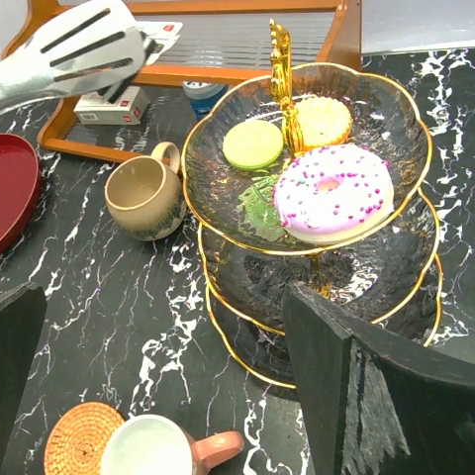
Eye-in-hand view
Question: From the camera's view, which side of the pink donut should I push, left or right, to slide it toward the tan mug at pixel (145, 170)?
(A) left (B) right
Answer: B

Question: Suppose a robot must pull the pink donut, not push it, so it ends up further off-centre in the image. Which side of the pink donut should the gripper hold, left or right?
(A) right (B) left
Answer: A

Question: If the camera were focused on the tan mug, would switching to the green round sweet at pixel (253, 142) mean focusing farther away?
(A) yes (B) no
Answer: B

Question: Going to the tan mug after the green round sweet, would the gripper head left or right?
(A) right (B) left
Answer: B

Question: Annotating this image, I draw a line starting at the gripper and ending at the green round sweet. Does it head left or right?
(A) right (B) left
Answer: A

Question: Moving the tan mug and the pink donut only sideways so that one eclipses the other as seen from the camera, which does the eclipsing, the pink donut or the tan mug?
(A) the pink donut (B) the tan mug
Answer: A

